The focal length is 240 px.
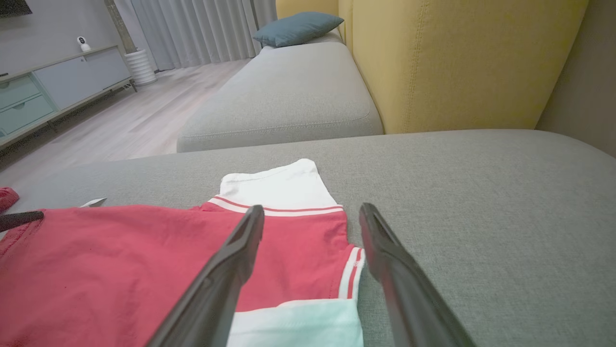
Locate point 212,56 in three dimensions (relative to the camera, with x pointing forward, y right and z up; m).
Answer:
(3.421, -1.397, 1.997)

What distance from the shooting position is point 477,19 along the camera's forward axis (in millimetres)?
377

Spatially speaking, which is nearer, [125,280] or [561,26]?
[125,280]

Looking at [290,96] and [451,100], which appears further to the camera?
[290,96]

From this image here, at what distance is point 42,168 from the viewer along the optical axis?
141.9 centimetres

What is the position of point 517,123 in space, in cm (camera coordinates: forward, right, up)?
(48.7, 44.3, 14.8)

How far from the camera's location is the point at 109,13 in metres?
2.56

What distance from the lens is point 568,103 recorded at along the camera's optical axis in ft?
1.41

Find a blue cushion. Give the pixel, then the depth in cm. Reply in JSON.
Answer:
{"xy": [298, 26], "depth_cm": 145.2}

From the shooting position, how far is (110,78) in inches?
93.34

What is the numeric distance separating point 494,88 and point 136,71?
361.0 cm

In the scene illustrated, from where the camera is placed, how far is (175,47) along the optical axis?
3390mm

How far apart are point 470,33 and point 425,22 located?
7.7cm

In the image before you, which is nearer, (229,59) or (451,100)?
(451,100)

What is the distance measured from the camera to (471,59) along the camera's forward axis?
414mm

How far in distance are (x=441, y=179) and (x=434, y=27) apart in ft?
0.96

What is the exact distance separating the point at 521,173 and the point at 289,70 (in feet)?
2.72

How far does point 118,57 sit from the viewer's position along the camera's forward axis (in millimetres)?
2450

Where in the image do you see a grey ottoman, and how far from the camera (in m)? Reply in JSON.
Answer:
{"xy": [284, 100], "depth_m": 0.648}
